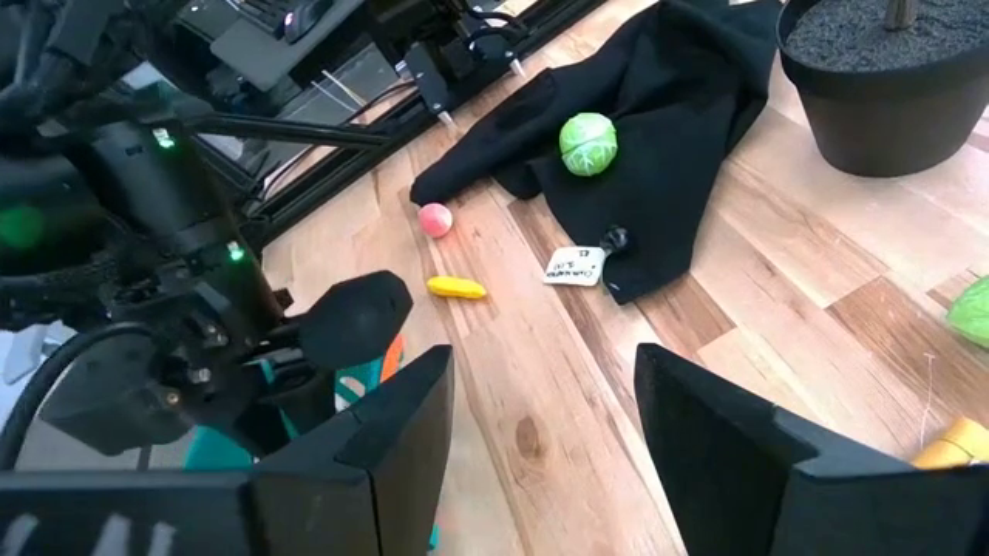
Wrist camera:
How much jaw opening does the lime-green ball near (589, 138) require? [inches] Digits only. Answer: 1.9
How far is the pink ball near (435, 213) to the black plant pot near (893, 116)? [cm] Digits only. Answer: 36.1
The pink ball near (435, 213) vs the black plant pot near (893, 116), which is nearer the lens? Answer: black plant pot
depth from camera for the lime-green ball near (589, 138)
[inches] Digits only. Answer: 16.5
